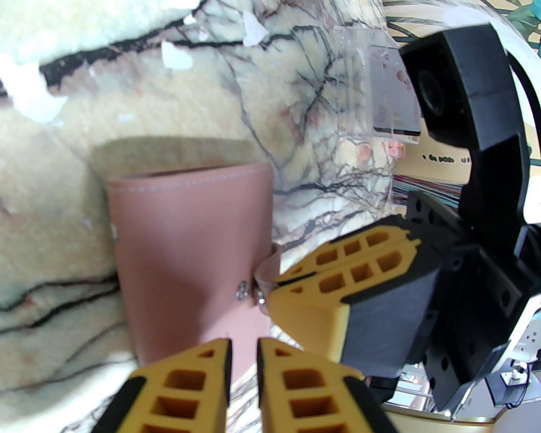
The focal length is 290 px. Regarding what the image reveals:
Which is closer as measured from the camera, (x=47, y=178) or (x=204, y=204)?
(x=47, y=178)

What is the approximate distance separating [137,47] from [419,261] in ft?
0.40

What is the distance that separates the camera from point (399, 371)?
0.09 m

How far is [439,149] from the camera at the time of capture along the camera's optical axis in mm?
509

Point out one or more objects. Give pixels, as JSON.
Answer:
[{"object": "clear box", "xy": [359, 63]}]

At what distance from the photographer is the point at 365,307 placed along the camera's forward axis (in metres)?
0.08

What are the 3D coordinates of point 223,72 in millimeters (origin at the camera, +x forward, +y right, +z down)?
(113, -10, -59)

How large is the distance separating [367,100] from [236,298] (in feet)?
0.75

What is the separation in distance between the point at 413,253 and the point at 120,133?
109mm

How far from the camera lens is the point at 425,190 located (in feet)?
1.48

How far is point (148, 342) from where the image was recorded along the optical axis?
0.08 metres

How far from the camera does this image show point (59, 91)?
62 mm

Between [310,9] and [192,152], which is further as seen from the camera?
[310,9]

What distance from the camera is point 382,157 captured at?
390 millimetres

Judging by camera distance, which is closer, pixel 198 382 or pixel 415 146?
pixel 198 382

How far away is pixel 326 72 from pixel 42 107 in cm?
19.9

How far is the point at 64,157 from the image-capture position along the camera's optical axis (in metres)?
0.07

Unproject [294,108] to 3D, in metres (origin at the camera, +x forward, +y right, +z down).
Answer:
(0.163, 0.030, -0.061)
